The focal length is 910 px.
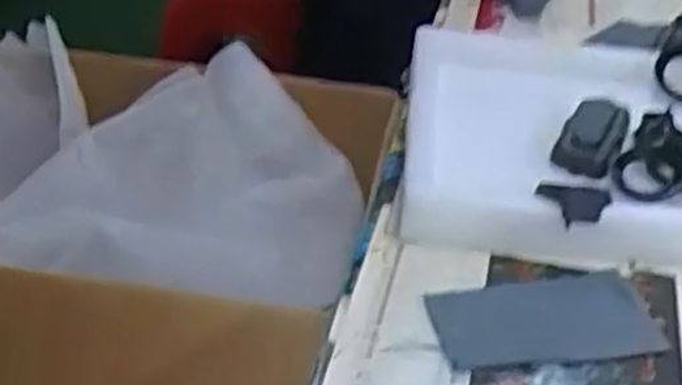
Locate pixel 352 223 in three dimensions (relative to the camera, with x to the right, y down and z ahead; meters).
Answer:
(0.012, 0.033, 0.966)

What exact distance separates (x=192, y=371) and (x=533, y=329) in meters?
0.274

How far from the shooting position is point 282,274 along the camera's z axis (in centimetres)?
93.7

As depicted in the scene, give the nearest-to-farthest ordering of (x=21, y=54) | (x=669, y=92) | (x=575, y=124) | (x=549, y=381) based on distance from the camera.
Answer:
1. (x=549, y=381)
2. (x=575, y=124)
3. (x=669, y=92)
4. (x=21, y=54)

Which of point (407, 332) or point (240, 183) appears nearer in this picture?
point (407, 332)

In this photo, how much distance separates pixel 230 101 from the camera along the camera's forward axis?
3.211 feet

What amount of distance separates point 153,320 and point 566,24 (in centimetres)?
65.4

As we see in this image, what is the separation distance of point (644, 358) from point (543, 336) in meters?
0.072

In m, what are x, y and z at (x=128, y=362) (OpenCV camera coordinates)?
(-0.175, 0.139, 0.761)

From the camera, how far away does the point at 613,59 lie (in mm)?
947

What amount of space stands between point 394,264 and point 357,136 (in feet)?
1.270

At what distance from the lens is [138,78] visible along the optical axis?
1081 millimetres

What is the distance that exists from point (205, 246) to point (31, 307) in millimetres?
196

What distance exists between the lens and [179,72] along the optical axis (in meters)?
1.024

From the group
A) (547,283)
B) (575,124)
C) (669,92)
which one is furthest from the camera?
(669,92)

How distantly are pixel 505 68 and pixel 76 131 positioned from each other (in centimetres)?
47.1

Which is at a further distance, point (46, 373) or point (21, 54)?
point (21, 54)

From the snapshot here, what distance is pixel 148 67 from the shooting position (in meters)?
1.077

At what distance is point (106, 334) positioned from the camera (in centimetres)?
76.6

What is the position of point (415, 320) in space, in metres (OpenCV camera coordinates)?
(0.055, 0.094, 0.674)

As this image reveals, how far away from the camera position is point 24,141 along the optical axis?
44.33 inches

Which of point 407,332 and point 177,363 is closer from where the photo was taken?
point 407,332

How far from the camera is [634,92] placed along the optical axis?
936 mm
